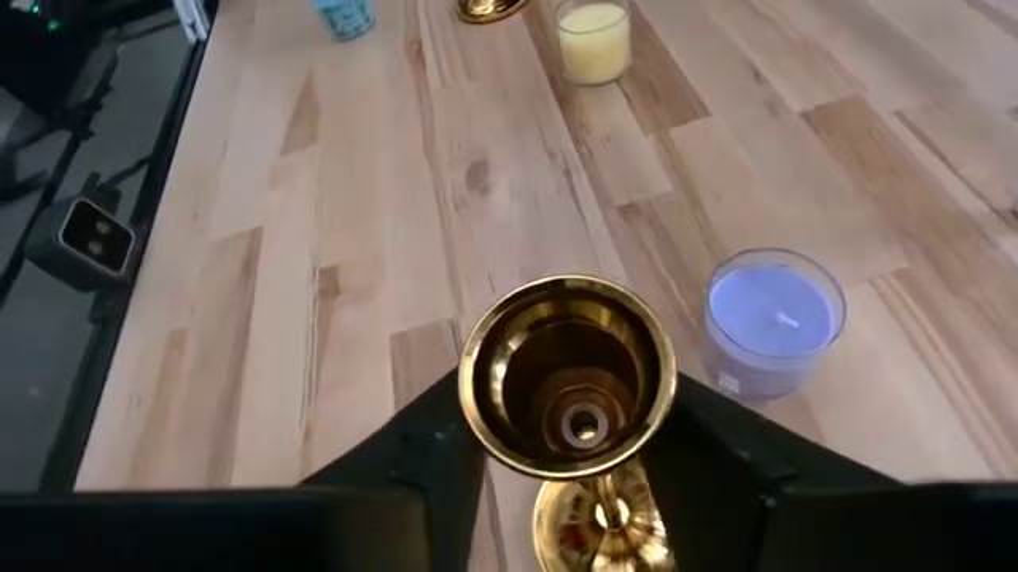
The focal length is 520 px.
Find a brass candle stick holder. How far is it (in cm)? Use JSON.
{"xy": [567, 363], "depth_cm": 9.9}
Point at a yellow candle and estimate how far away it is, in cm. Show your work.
Pixel: (595, 23)
Opposite edges: (561, 45), (629, 41)
Size in pixels = sqrt((629 - 561)^2 + (45 - 41)^2) = 68 px
Physical size ≈ 4.6 cm
Distance = focal length * physical size / size in pixels = 520 * 4.6 / 68 = 35.2 cm
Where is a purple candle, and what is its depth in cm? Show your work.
Pixel: (775, 299)
Opposite edges: (772, 397), (778, 249)
Size in pixels = sqrt((778 - 772)^2 + (397 - 249)^2) = 148 px
Physical size ≈ 6.4 cm
Distance = focal length * physical size / size in pixels = 520 * 6.4 / 148 = 22.5 cm
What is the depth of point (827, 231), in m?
0.26
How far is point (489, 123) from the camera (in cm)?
36.6
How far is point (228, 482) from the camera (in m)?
0.26
